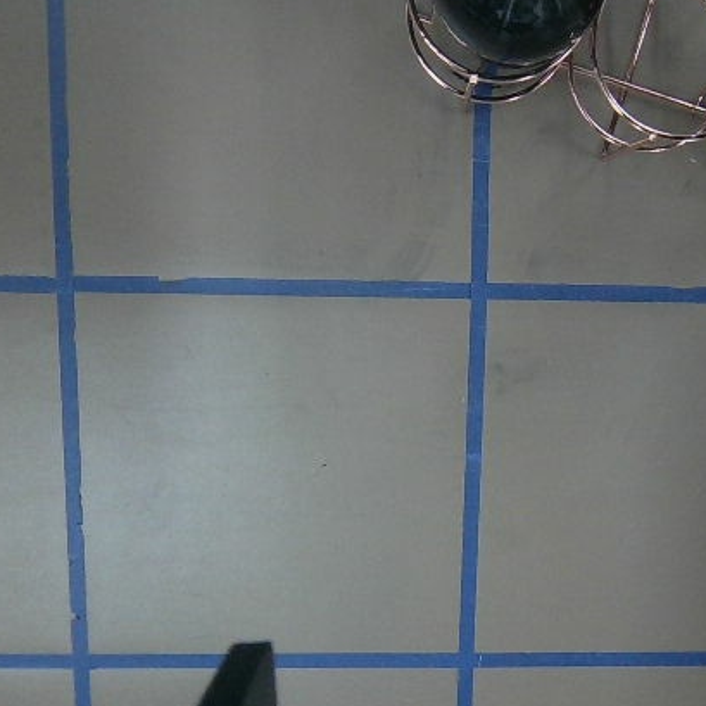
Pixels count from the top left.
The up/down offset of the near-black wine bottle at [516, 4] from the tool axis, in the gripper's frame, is 176 mm up.
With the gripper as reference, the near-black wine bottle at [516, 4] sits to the right.
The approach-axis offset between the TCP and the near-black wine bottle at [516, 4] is 149 mm.
